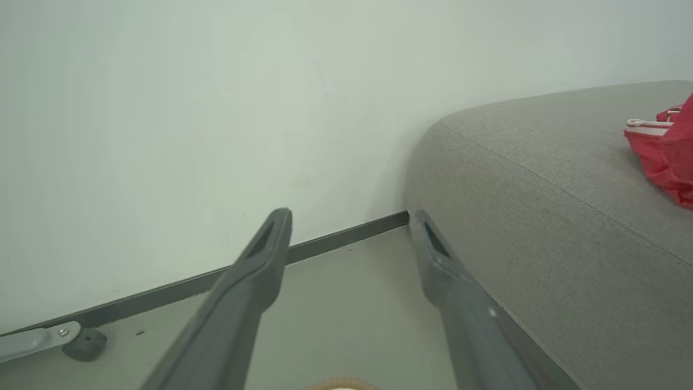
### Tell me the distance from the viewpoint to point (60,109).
382 millimeters

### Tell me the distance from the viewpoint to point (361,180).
680 millimeters

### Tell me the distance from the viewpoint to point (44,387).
469 millimeters

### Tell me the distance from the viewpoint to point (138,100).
418 millimeters

